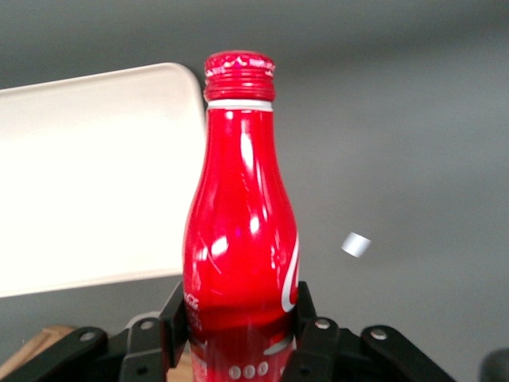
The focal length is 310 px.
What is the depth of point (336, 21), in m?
0.36
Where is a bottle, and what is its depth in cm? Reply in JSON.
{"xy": [241, 239], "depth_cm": 11.2}
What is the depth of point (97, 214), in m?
0.41
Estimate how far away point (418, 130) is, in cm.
38.7
